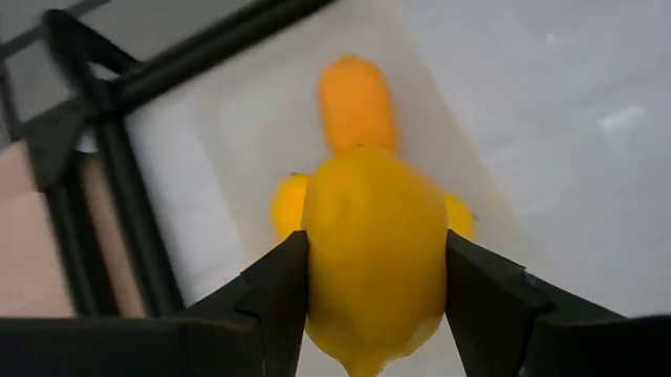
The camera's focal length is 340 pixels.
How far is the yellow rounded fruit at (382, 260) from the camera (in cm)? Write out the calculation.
Actual span ≈ 3.7 cm
Endpoints: (310, 263), (444, 258)
Apparent span = √((444 - 310)² + (263 - 258)²) = 134 px
Distance = focal length · actual span / apparent span = 340 · 3.7 / 134 = 9.4 cm
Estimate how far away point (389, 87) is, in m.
0.243
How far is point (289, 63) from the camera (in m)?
0.260
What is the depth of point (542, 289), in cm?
6.7
